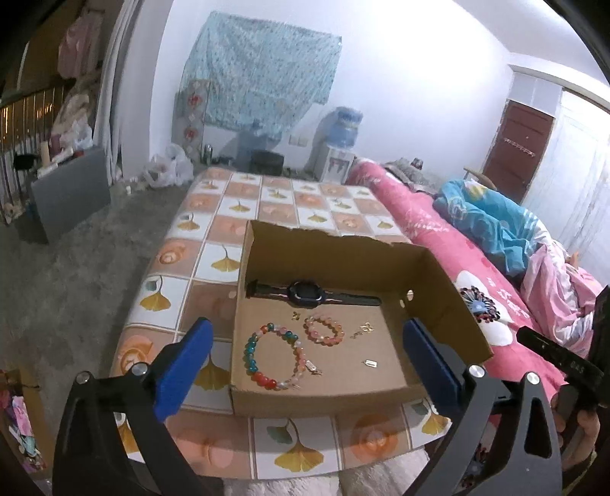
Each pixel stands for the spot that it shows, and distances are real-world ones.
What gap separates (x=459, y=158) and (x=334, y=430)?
10.056 feet

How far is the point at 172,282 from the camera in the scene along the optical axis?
1.059 ft

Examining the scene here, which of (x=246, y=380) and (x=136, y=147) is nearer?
(x=246, y=380)

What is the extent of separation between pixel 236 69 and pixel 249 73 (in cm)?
13.1

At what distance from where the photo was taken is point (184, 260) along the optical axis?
14.30 inches

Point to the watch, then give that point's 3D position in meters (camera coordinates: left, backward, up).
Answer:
(307, 294), at (-0.003, -0.359, -0.058)

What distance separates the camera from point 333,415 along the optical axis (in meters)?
0.23

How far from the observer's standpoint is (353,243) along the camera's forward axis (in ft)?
1.13

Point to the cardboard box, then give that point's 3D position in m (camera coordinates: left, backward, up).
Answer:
(439, 282), at (-0.215, -0.332, -0.042)

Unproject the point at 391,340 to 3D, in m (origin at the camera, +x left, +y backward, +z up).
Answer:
(-0.138, -0.339, -0.134)

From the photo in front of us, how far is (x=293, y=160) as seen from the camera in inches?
85.48

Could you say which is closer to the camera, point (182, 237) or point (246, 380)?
point (246, 380)

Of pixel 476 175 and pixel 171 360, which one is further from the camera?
pixel 476 175

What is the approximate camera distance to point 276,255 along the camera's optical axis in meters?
0.34

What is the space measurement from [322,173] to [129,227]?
1.68 metres

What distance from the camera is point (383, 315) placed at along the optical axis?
378 millimetres

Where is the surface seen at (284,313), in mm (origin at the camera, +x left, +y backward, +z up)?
(31, -339, -83)

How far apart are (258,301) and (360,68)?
2.27 metres

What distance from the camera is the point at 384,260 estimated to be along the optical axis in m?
0.37

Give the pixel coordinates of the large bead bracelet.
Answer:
(275, 357)
